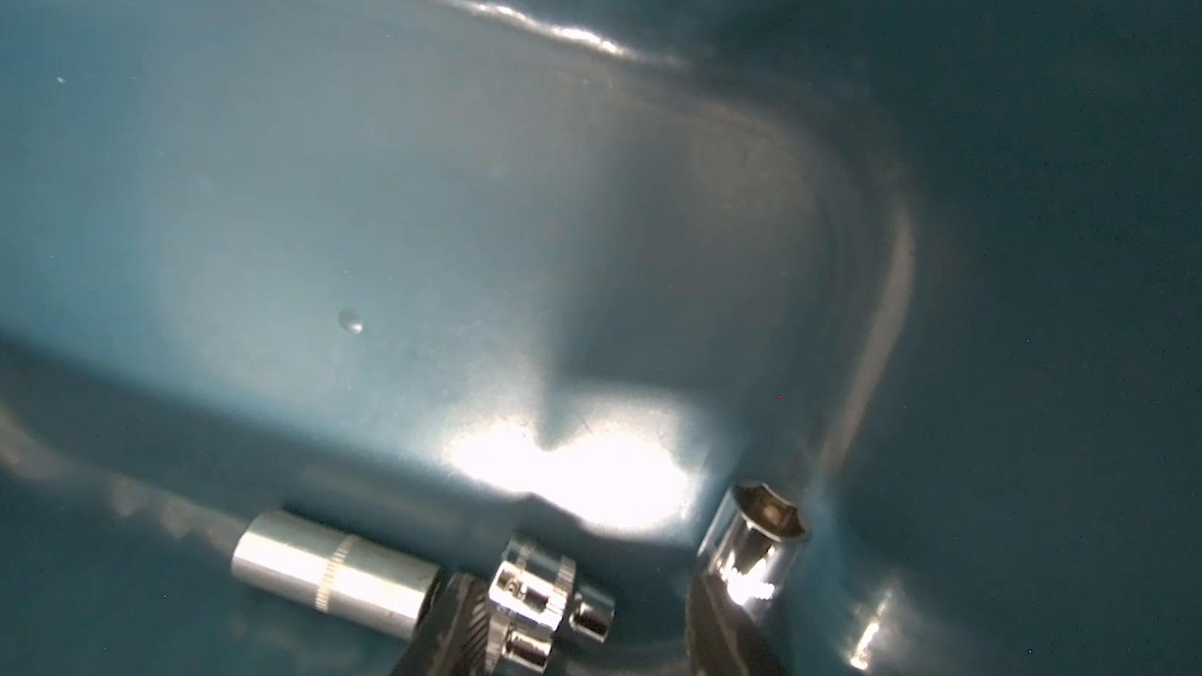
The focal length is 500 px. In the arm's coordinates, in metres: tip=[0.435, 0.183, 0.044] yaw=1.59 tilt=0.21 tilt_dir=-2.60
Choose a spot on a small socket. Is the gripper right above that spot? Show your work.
Small socket: pixel (541, 602)
Where the gripper would land: (610, 519)
Gap right in the image ≈ -0.014 m
Gap up in the image ≈ -0.014 m
Image right, in the arm's axes = (cos(yaw), sin(yaw)) = (cos(1.59), sin(1.59)) = (-0.019, 1.000)
Image up, in the arm's axes = (-sin(yaw), cos(yaw)) = (-1.000, -0.019)
Move = gap right × image right + gap up × image up = -0.014 × (-0.019, 1.000) + (-0.014) × (-1.000, -0.019) = (0.014, -0.014) m
Goal = tip + move = (0.435, 0.183) + (0.014, -0.014) = (0.449, 0.169) m
Length of the move = √(0.014² + (-0.014)²) = 0.01980 m
Lined up (within 0.02 m)? 0.01980 < 0.02, so yes
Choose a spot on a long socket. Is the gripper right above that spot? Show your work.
Long socket: pixel (335, 583)
Where the gripper would land: (610, 519)
Gap right in the image ≈ -0.065 m
Gap up in the image ≈ -0.015 m
Image right, in the arm's axes = (cos(yaw), sin(yaw)) = (cos(1.59), sin(1.59)) = (-0.019, 1.000)
Image up, in the arm's axes = (-sin(yaw), cos(yaw)) = (-1.000, -0.019)
Move = gap right × image right + gap up × image up = -0.065 × (-0.019, 1.000) + (-0.015) × (-1.000, -0.019) = (0.016, -0.065) m
Goal = tip + move = (0.435, 0.183) + (0.016, -0.065) = (0.451, 0.118) m
Length of the move = √(0.016² + (-0.065)²) = 0.067 m
Lined up (within 0.02 m)? 0.067 ≥ 0.02, so no
